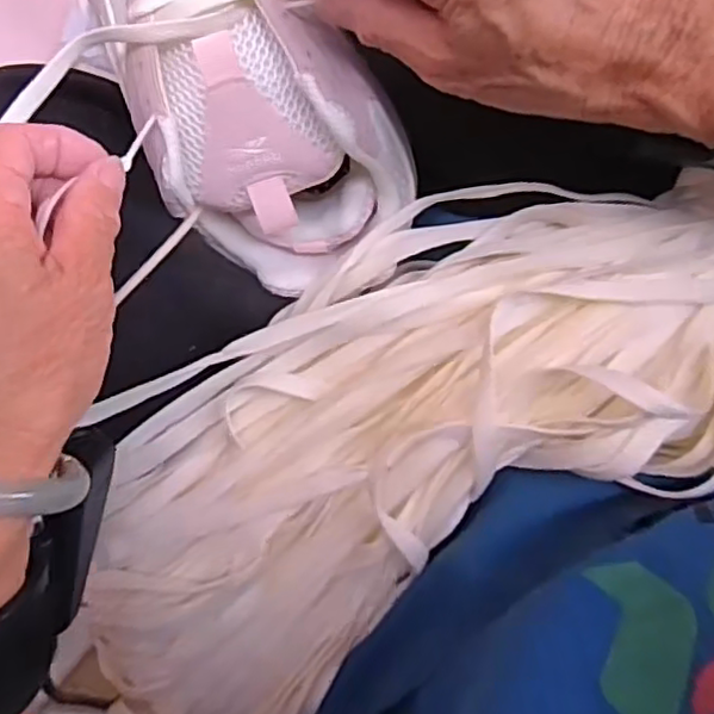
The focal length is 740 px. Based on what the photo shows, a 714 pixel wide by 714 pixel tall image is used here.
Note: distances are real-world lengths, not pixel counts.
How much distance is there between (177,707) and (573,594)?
7.65 inches

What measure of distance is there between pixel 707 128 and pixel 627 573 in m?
0.139

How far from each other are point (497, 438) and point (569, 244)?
0.078 metres

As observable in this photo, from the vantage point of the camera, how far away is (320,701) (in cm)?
34.4

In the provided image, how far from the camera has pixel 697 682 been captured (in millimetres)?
244

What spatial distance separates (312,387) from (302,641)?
0.102m

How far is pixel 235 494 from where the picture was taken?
1.052 feet

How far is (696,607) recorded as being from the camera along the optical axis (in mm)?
253

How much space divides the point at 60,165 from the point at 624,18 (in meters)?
0.192

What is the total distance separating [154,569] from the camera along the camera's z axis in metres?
0.332

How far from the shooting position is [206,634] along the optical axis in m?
0.344

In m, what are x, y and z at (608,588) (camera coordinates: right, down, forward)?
(0.074, 0.064, 0.267)

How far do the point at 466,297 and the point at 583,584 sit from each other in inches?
3.94

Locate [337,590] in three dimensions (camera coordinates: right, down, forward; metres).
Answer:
(-0.011, 0.083, 0.325)

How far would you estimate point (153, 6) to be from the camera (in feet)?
0.838

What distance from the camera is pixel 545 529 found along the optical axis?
303mm

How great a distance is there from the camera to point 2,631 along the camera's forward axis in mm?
234

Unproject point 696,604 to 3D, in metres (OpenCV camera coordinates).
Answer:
(0.094, 0.064, 0.254)
